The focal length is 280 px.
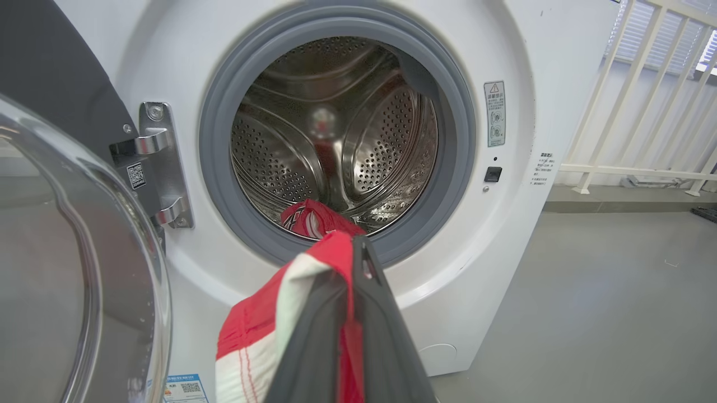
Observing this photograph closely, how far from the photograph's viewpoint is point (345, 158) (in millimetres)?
680

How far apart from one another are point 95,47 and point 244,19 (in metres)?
0.124

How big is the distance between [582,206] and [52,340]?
173.1 centimetres

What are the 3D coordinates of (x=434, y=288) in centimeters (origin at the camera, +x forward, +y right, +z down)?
(42.9, 12.5, 15.1)

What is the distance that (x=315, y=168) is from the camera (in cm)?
67.6

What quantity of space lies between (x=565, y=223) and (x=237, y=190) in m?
1.413

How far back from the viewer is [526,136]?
0.350 metres

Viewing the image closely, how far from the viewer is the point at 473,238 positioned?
1.370 ft

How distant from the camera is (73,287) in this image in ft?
0.587

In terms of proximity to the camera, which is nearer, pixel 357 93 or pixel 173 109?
pixel 173 109

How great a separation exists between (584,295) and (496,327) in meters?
0.361

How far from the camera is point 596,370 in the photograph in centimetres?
58.2

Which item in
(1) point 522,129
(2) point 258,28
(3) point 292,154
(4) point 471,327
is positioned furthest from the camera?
(3) point 292,154

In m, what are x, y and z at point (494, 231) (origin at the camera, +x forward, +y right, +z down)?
(0.405, 0.206, 0.058)

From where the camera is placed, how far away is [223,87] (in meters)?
0.269

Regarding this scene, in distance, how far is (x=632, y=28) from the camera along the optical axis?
108.9 centimetres

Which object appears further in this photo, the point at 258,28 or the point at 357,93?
the point at 357,93
